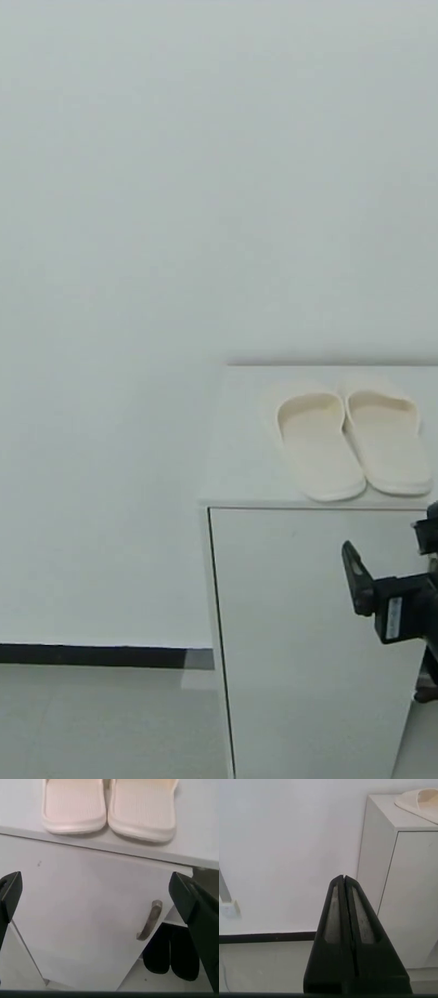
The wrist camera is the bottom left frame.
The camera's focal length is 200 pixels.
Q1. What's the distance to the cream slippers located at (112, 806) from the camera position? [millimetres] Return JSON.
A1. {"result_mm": 265}

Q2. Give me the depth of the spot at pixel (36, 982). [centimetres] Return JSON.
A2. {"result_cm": 90.6}

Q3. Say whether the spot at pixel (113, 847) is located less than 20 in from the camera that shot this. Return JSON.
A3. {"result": true}

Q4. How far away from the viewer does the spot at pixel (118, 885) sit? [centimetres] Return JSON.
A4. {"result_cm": 29.3}

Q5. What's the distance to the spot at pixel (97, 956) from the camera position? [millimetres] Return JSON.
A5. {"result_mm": 510}

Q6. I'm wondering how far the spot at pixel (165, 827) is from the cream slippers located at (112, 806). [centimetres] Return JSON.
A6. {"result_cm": 7.4}

